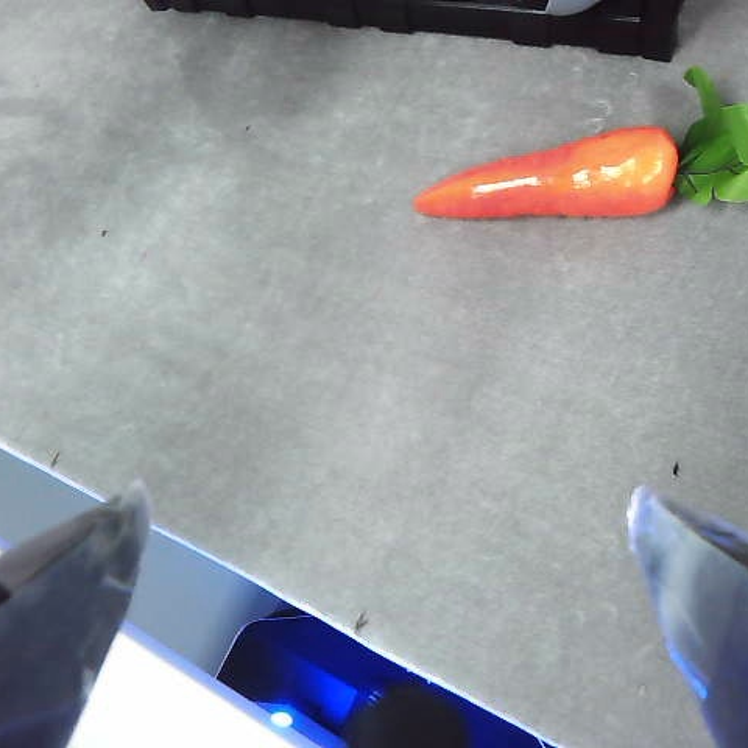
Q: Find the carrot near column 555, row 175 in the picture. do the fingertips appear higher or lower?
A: lower
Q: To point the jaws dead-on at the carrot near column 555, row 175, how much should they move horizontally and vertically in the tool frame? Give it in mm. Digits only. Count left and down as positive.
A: (-82, -36)
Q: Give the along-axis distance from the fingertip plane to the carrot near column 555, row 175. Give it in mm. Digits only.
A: 254
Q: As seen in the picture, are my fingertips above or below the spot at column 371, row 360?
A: below
